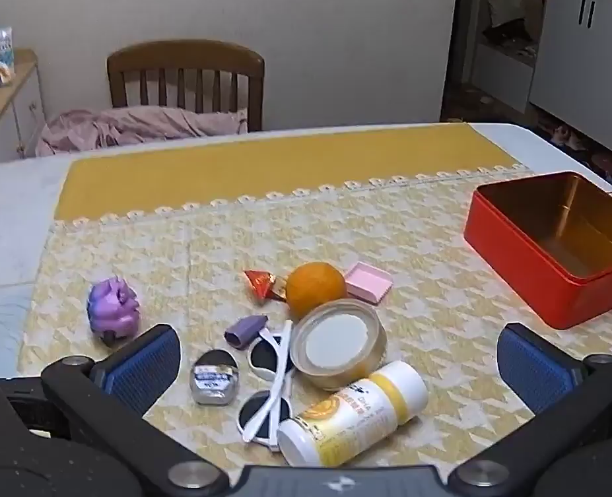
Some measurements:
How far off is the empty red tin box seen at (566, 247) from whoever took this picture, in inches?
22.0 inches
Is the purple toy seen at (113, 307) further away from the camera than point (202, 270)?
nope
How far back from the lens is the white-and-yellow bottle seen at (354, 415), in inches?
12.4 inches
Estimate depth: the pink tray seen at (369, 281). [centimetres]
49.3 centimetres
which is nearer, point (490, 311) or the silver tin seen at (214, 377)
the silver tin seen at (214, 377)
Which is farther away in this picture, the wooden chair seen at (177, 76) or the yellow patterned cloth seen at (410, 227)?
the wooden chair
